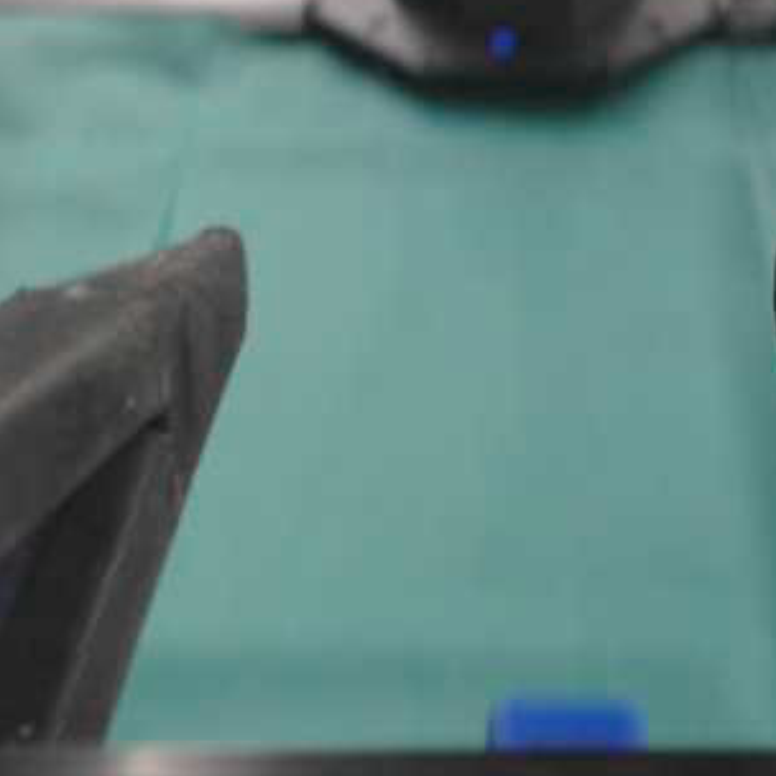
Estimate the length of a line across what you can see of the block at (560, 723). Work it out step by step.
True size ≈ 3.9 cm
Edge pixels: (488, 723), (644, 723)
Apparent size = 644 - 488 = 156 px
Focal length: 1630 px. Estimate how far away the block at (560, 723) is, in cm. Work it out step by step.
Distance from the camera = focal length × true size / apparent size = 1630 × 3.9 / 156 = 40.8 cm
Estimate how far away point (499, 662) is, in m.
0.473
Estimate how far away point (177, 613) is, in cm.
48.5
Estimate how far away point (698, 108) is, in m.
0.711
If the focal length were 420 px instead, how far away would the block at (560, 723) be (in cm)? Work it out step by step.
Distance from the camera = focal length × true size / apparent size = 420 × 3.9 / 156 = 10.5 cm
